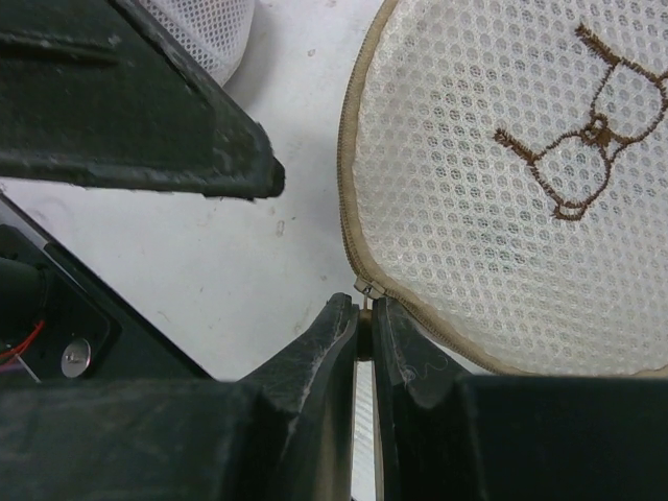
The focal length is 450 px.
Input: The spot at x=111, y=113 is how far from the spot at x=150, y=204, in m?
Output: about 0.314m
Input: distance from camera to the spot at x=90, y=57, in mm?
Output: about 89mm
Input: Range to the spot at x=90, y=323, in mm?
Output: about 365mm
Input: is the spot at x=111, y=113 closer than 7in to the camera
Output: yes
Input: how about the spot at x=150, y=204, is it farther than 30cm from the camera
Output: yes
